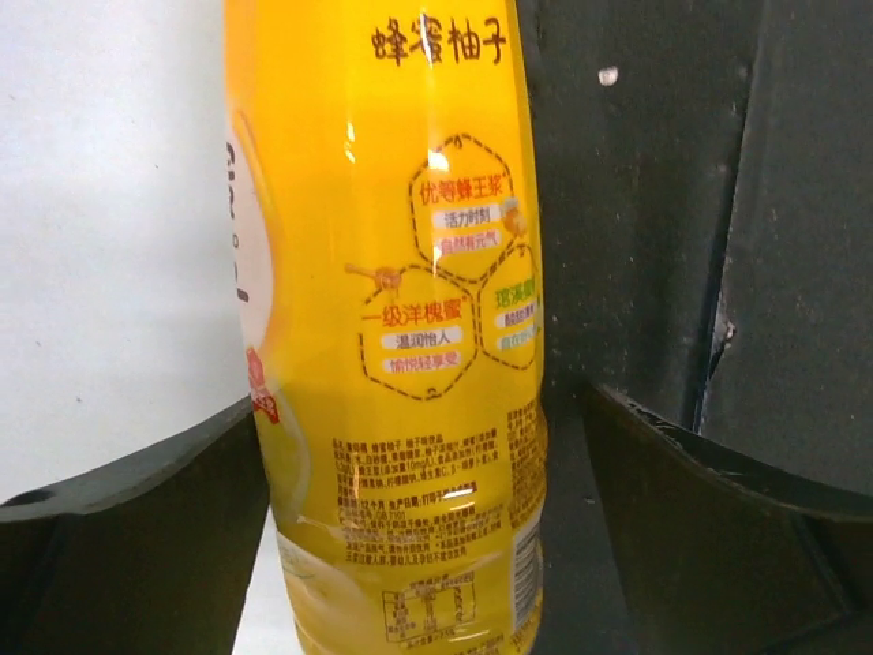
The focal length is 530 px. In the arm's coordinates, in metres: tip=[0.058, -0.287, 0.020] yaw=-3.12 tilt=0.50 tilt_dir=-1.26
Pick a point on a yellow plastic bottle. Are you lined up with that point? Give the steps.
Yellow plastic bottle: pixel (383, 183)
Spot straight below the gripper: (434, 395)
Error right in the image ≈ 0.000 m
Error up in the image ≈ 0.063 m
Image right, in the arm's axes = (cos(yaw), sin(yaw)) = (cos(-3.12), sin(-3.12)) = (-1.000, -0.022)
Image up, in the arm's axes = (-sin(yaw), cos(yaw)) = (0.022, -1.000)
Move = error right × image right + error up × image up = 0.000 × (-1.000, -0.022) + 0.063 × (0.022, -1.000) = (0.001, -0.063) m
New position = tip + move = (0.058, -0.287) + (0.001, -0.063) = (0.059, -0.350) m
Length of the move = √(0.001² + (-0.063)²) = 0.063 m
Lined up (within 0.02 m)? 0.063 ≥ 0.02, so no
